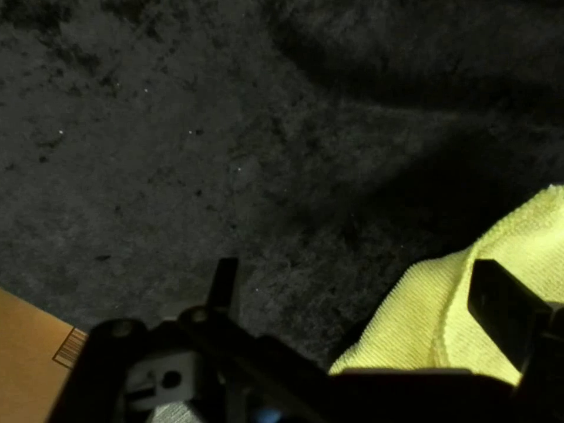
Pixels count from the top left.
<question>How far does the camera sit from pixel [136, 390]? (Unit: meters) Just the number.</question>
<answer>0.103</answer>
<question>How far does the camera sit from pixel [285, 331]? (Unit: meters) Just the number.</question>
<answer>0.243</answer>
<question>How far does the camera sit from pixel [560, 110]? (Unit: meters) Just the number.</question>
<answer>0.174</answer>
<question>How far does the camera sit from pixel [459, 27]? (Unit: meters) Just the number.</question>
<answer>0.163</answer>
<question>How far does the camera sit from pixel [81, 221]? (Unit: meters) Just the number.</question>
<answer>0.218</answer>
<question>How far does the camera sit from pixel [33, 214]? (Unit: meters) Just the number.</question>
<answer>0.218</answer>
